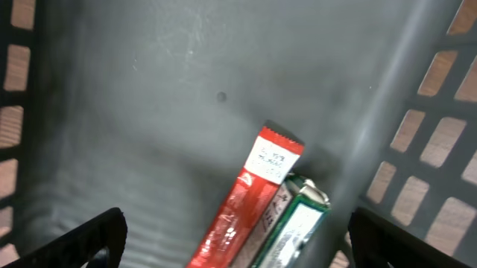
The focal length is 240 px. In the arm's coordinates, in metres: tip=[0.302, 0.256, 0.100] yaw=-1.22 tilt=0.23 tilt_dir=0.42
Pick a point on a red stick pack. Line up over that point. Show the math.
Red stick pack: pixel (277, 150)
Where the gripper would land: (239, 155)
Gap right in the picture ~ 0.026 m
Gap up in the picture ~ 0.005 m
Picture right, in the arm's axes = (cos(yaw), sin(yaw)) = (cos(-1.22), sin(-1.22)) = (0.344, -0.939)
Picture up, in the arm's axes = (-sin(yaw), cos(yaw)) = (0.939, 0.344)
Move = gap right * picture right + gap up * picture up = 0.026 * (0.344, -0.939) + 0.005 * (0.939, 0.344) = (0.014, -0.023) m
Target = tip + move = (0.302, 0.256) + (0.014, -0.023) = (0.316, 0.233) m
Distance to move = sqrt(0.014**2 + (-0.023)**2) = 0.027 m
Already lined up (within 0.02 m)? 0.027 >= 0.02, so no
